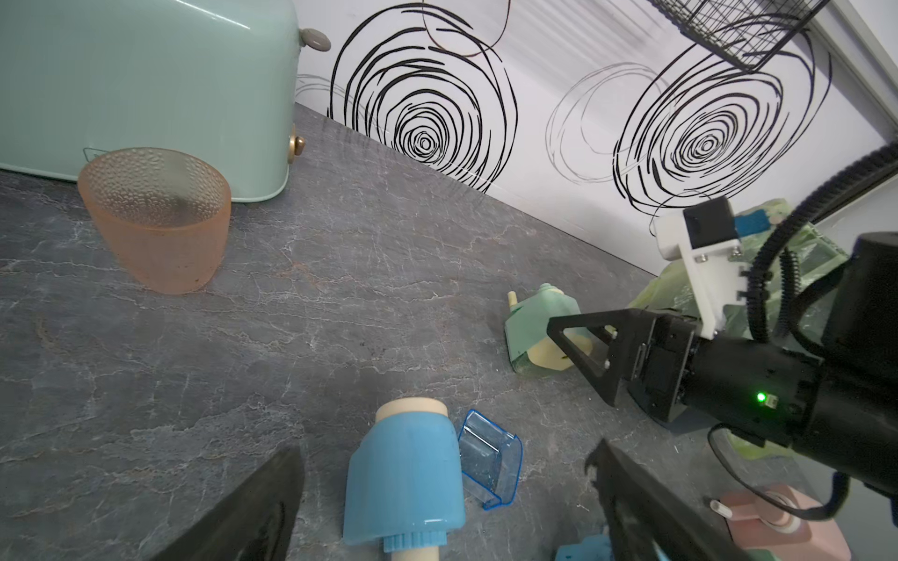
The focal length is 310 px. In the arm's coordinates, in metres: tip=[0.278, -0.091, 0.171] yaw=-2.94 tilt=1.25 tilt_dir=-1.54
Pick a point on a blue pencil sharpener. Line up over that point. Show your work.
Blue pencil sharpener: at (403, 475)
Where the gripper would land: (324, 529)
Gap right in the picture ~ 0.020 m
Gap up in the picture ~ 0.015 m
Picture right, in the arm's axes = (cos(yaw), sin(yaw)) = (cos(-2.94), sin(-2.94)) = (-0.980, -0.200)
Picture up, in the arm's axes = (-sin(yaw), cos(yaw)) = (0.200, -0.980)
Move = gap right * picture right + gap up * picture up = 0.020 * (-0.980, -0.200) + 0.015 * (0.200, -0.980) = (-0.017, -0.019) m
Target = tip + move = (0.278, -0.091) + (-0.017, -0.019) = (0.261, -0.110) m
Length of the move = sqrt((-0.017)**2 + (-0.019)**2) = 0.025 m
Lined up before moving (within 0.02 m)? 0.025 >= 0.02, so no
